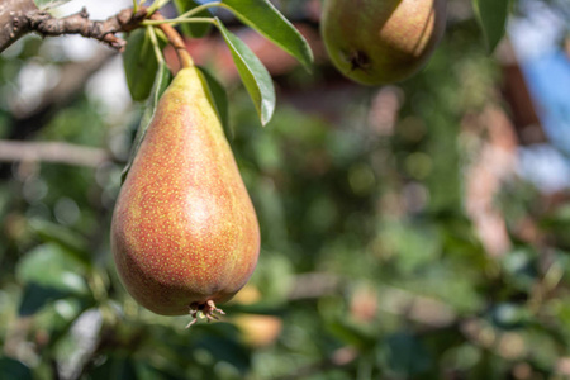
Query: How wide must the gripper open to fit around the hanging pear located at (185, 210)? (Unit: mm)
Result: I'd put it at 54 mm.
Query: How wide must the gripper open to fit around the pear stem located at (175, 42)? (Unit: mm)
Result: I'd put it at 6 mm.
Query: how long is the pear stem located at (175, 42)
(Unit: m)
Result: It's 0.028 m long.
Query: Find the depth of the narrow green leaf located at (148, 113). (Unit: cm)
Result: 38.7 cm, roughly.
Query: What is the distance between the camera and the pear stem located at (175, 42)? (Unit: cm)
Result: 40.7 cm.
